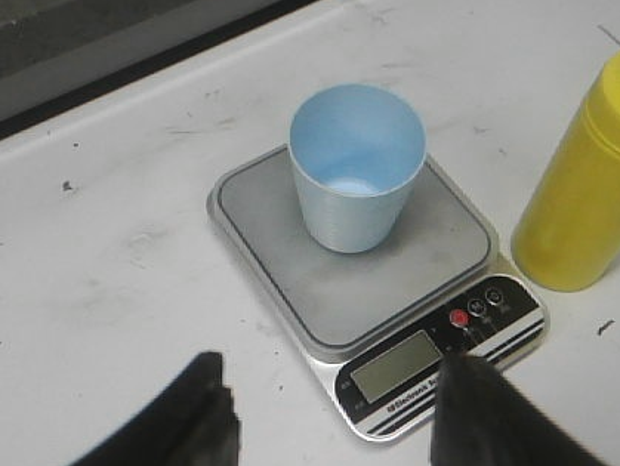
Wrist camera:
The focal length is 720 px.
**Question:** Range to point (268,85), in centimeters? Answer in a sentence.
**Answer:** In this image, the depth of point (268,85) is roughly 56.4 centimeters.

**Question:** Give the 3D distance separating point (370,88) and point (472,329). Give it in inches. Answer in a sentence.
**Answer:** The direct distance between point (370,88) and point (472,329) works out to 6.2 inches.

